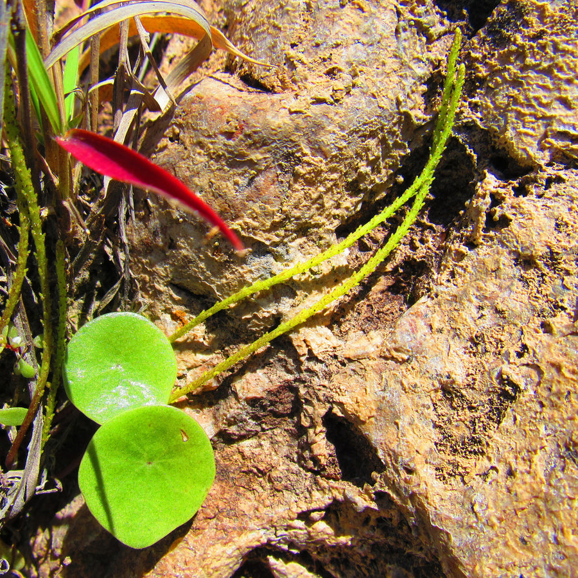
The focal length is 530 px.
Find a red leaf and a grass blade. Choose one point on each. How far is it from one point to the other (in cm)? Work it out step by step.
Red leaf: pixel (139, 173), depth: about 7.8 cm
Grass blade: pixel (42, 83), depth: about 9.4 cm
Gap in the image plane: about 2.8 cm
Depth gap = 9.4 - 7.8 = 1.6 cm
Distance = sqrt(gap in the image plane^2 + depth gap^2) = sqrt(2.8^2 + 1.6^2) = 3.2 cm
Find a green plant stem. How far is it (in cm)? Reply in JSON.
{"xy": [41, 254], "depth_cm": 9.6}
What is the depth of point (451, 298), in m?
0.106
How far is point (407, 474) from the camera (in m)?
0.098
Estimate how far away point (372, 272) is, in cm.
12.0
